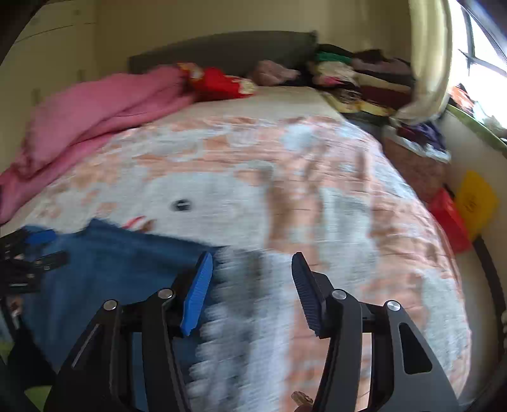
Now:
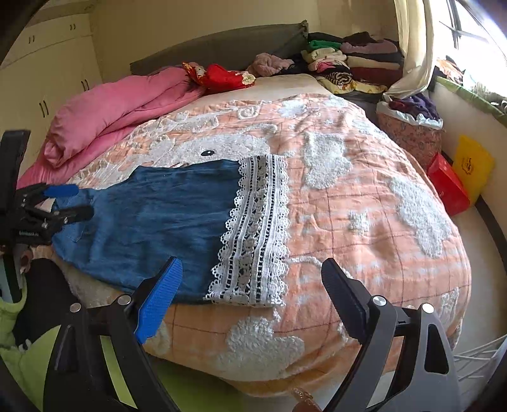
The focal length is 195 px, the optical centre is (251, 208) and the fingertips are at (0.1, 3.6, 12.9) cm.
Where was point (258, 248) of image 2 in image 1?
out of view
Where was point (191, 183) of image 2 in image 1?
[149, 274]
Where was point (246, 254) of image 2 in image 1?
out of view
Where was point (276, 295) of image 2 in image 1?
out of view
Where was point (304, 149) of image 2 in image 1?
[317, 227]
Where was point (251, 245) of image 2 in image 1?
out of view
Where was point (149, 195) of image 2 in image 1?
[96, 275]
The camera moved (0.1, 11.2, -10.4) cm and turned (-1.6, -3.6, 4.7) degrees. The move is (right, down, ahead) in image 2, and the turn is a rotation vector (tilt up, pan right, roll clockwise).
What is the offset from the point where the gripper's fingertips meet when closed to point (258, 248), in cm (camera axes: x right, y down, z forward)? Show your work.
Match in image 1: out of view, so can't triangulate
Estimated depth ≈ 17.6 cm
Right of the camera = (x - centre x) * depth / focal length = (258 - 251) * 17.6 / 195 = 0.6 cm
Down from the camera = (y - centre y) * depth / focal length = (248 - 208) * 17.6 / 195 = 3.6 cm
Offset = (right, down, depth) - fingertips = (0.6, 3.6, 17.6) - (0.1, 3.6, 12.9) = (0.5, 0.0, 4.7) cm
Would closing now pinch that exact spot? no
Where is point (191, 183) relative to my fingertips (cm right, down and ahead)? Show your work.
Match in image 1: (149, 274)
Lens distortion: too large to triangulate
Estimated depth ≈ 28.6 cm
Right of the camera ≈ -9.2 cm
Down from the camera ≈ -3.9 cm
Offset = (right, down, depth) - fingertips = (-9.2, -3.9, 28.6) - (0.1, 3.6, 12.9) = (-9.3, -7.5, 15.7) cm
Would closing now pinch that exact spot? no
